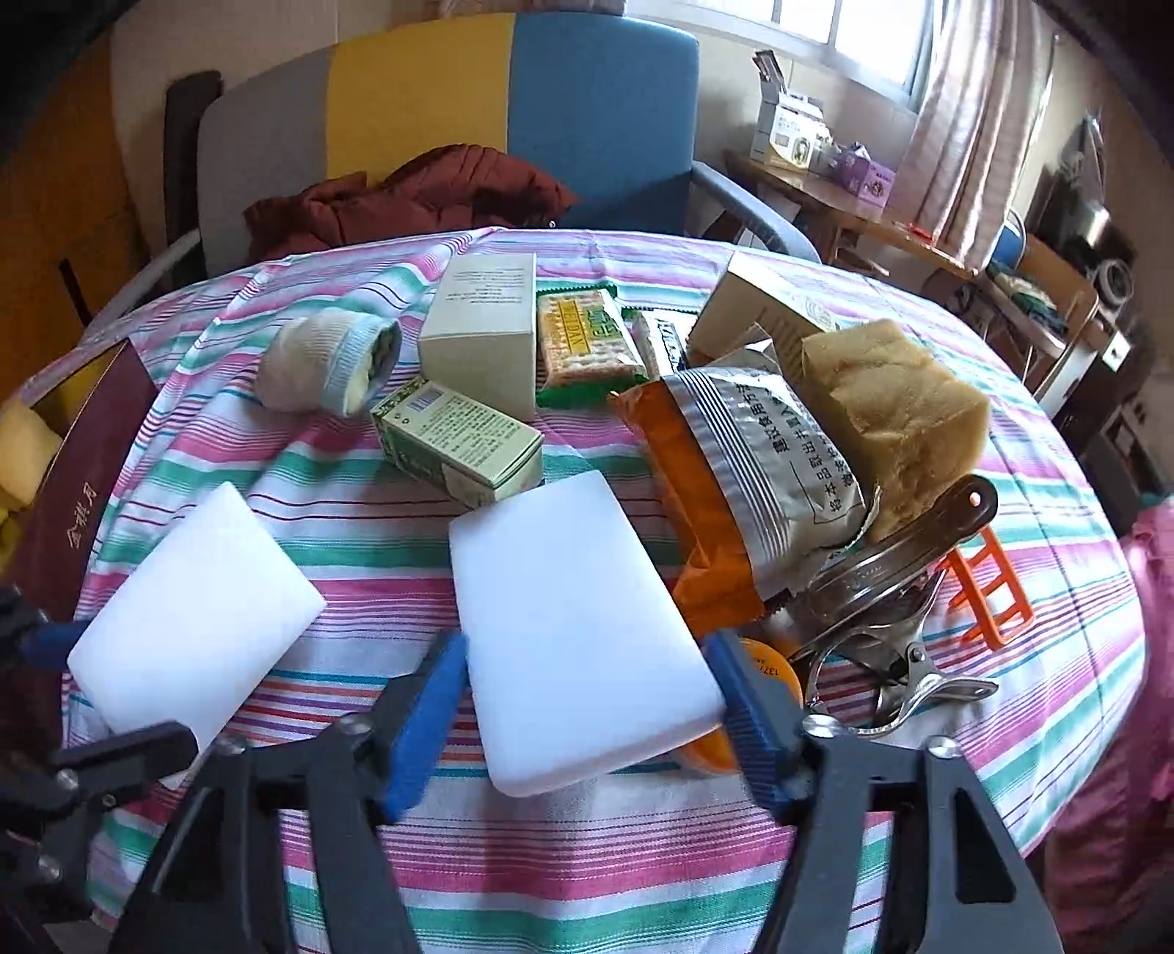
Is the white foam block located at [588, 674] under 20 millimeters wide? (Y/N)
N

Answer down or up: on screen, which way is the striped cloth located at [654, 856] from the white foam block located at [588, 674]?
down

From the striped cloth located at [654, 856], in which camera directions and by how much does the yellow sponge located at [907, 425] lie? Left/right, up/down, forward/back please. No need to be exact.
89 millimeters right, 133 millimeters up, 17 millimeters forward

In the wrist camera image, does the yellow sponge need to be moved right or left to be at the white foam block located at [588, 674]?
left

